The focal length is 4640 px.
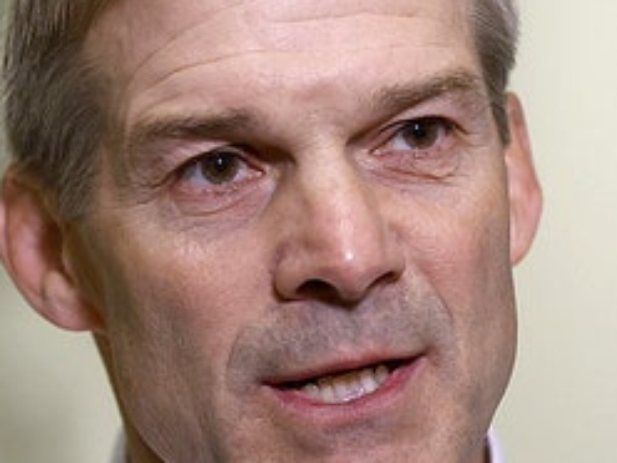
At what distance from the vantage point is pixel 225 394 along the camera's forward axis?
3.47m

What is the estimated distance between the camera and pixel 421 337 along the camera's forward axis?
136 inches

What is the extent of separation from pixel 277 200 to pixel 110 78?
0.81 feet

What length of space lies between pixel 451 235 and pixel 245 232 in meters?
0.16

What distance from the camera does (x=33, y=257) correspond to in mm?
3999

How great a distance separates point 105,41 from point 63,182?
0.62ft

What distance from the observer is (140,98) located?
3.59 meters

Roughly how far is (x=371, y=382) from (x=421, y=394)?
4cm

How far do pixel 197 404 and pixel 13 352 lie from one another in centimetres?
271

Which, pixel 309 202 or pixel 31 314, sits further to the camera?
pixel 31 314

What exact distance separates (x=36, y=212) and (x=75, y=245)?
5.9 inches

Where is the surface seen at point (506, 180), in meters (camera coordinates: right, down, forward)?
(0.16, -0.04, 3.75)

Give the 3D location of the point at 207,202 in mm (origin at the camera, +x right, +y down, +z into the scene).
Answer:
(-77, -22, 3534)

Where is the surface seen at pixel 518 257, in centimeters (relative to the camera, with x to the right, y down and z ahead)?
(18, 2, 391)

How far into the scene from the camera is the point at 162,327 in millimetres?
3556

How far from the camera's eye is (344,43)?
3473 millimetres

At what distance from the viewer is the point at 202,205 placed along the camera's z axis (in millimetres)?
3536

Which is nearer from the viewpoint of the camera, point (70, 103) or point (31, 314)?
point (70, 103)

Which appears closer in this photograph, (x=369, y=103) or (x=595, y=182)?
(x=369, y=103)

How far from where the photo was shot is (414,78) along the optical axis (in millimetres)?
3524

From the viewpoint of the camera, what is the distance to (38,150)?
3.88 metres
